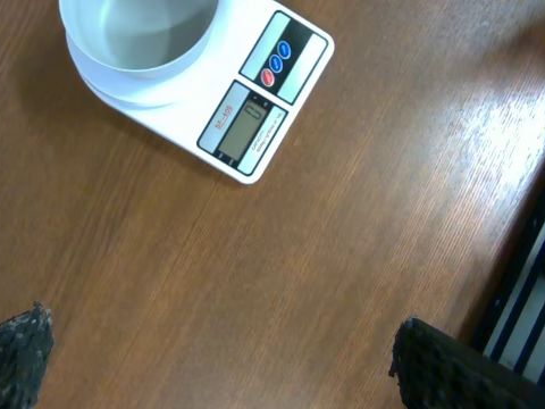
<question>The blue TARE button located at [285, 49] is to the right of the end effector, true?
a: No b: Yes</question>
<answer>b</answer>
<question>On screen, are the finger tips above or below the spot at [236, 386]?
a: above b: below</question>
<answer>a</answer>
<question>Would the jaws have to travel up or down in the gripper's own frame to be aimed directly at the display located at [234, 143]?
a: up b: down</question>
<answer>b</answer>
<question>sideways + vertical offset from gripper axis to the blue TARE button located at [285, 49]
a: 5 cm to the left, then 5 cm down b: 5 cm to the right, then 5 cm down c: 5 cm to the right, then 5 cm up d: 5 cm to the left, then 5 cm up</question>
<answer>c</answer>
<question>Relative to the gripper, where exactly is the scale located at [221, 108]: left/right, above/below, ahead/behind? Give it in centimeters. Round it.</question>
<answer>1 cm to the left, then 1 cm up, then 25 cm forward</answer>
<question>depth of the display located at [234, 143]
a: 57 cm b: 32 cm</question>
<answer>b</answer>
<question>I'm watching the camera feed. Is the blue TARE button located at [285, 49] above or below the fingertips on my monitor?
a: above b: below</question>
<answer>a</answer>
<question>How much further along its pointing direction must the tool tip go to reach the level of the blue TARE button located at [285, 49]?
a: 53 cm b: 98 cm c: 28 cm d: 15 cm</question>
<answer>c</answer>
